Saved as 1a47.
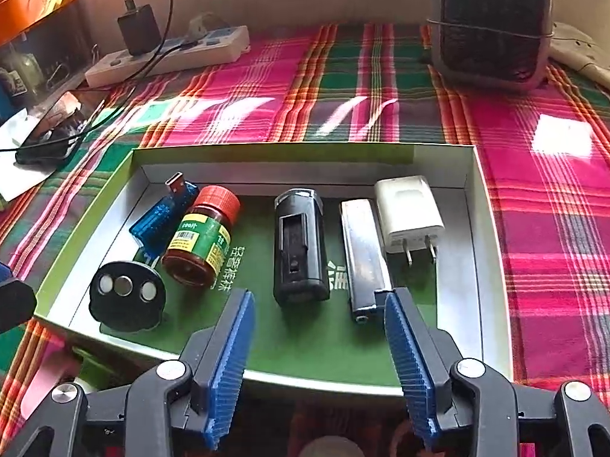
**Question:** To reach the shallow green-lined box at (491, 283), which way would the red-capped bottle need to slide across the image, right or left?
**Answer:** Right

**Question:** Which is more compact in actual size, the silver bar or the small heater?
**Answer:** The silver bar

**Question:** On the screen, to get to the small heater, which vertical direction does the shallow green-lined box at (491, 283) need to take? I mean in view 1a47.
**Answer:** Up

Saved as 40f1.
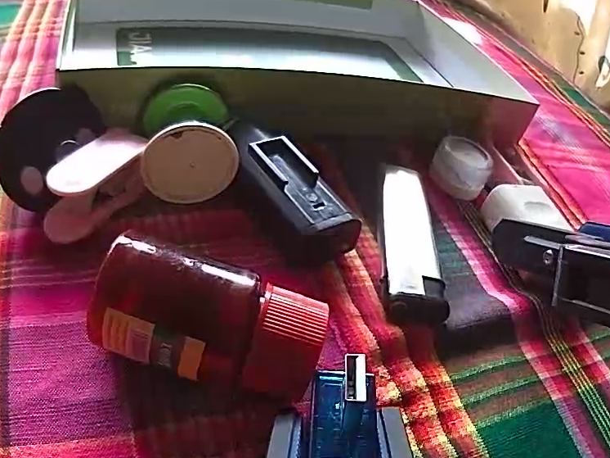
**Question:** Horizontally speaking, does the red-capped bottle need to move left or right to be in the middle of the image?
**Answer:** Right

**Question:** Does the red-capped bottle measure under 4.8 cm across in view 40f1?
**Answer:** Yep

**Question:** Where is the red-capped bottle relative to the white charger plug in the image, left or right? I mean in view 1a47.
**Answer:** Left

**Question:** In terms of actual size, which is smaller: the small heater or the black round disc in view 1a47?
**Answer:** The black round disc

